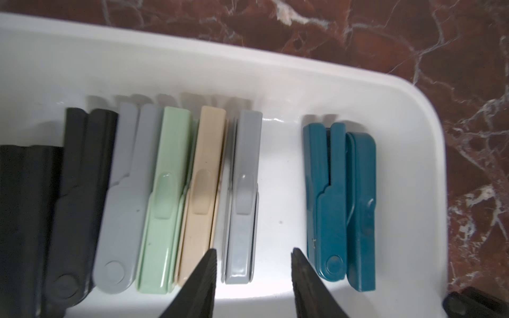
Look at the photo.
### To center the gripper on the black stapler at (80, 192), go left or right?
Left

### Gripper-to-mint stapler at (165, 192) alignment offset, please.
Left by 0.069 m, then up by 0.002 m

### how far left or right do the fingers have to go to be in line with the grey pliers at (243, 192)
Left by 0.008 m

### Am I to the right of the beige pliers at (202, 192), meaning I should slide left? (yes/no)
Yes

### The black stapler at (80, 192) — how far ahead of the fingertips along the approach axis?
0.047 m

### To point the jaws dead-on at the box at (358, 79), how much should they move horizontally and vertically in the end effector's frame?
Right by 0.082 m, then up by 0.076 m

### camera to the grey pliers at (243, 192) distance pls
0.149 m

